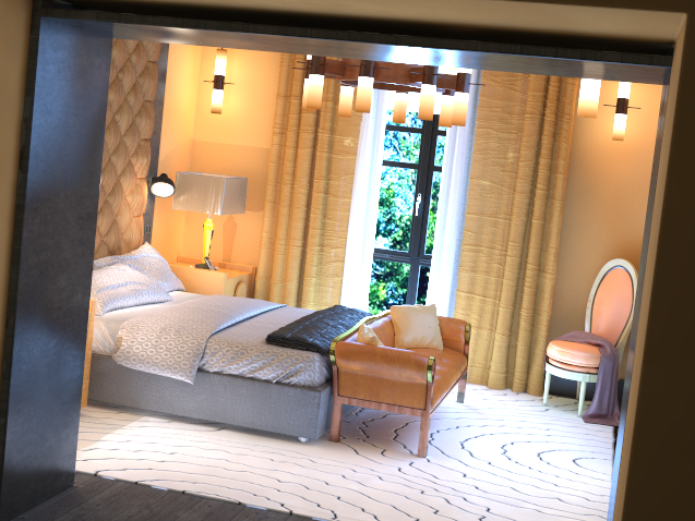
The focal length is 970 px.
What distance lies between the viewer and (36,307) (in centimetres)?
416

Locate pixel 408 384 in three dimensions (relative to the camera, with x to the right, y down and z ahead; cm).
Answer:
(35, 71, 560)

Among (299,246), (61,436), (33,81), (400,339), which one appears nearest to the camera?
(33,81)

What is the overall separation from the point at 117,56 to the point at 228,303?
6.24 ft

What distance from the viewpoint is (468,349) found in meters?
6.98

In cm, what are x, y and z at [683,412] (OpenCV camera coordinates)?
(98, 44, 281)

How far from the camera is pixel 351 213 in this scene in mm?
7838

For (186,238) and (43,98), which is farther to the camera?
(186,238)

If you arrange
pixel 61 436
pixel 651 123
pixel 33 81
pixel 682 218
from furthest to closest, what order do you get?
1. pixel 651 123
2. pixel 61 436
3. pixel 33 81
4. pixel 682 218

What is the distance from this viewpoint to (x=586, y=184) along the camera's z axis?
7.48m

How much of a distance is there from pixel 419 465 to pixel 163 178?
325 cm

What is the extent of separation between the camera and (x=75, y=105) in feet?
13.9

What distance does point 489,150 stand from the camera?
7.51 m

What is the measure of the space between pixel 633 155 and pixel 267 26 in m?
4.50

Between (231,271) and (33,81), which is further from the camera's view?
(231,271)

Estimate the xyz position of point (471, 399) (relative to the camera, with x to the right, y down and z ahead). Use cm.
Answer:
(92, 103, 716)

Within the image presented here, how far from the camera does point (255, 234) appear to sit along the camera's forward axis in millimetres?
8242

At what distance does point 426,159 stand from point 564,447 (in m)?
2.88

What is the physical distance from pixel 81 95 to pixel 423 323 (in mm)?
3293

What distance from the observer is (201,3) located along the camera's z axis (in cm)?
364

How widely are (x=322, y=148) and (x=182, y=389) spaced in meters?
2.73

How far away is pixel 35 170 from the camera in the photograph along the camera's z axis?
4004mm
